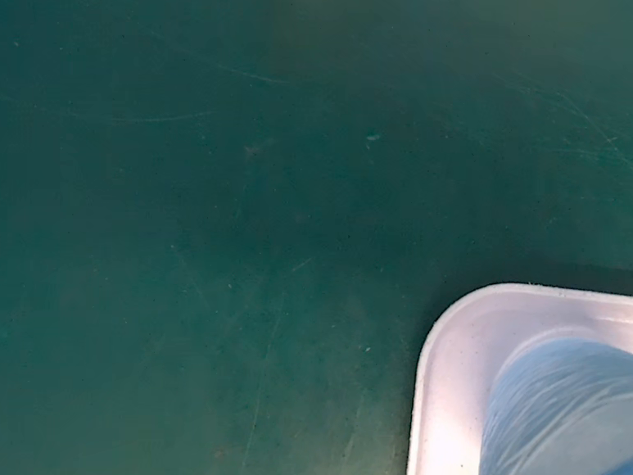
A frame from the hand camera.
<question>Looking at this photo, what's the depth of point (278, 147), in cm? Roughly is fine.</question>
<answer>Around 22 cm</answer>
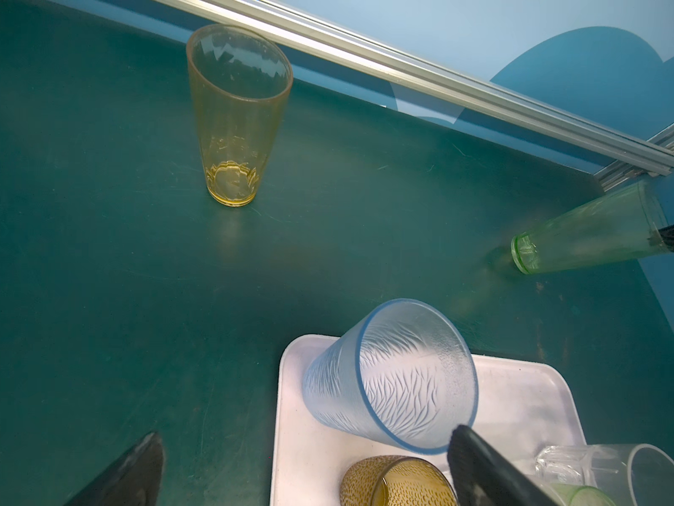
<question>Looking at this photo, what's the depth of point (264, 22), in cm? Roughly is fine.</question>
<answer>Around 38 cm</answer>
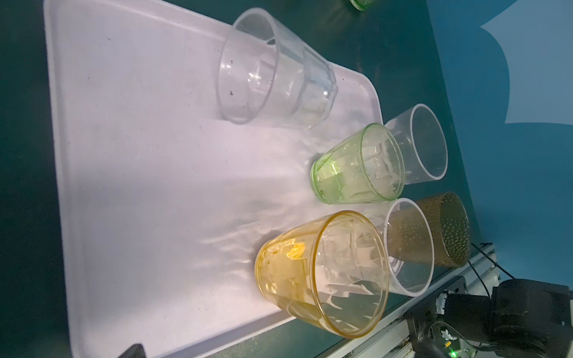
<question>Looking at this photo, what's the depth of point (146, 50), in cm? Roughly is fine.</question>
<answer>Around 22 cm</answer>
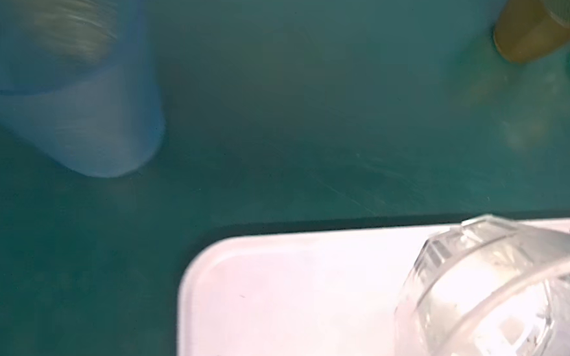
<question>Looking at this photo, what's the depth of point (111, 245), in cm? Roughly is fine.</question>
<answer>Around 31 cm</answer>
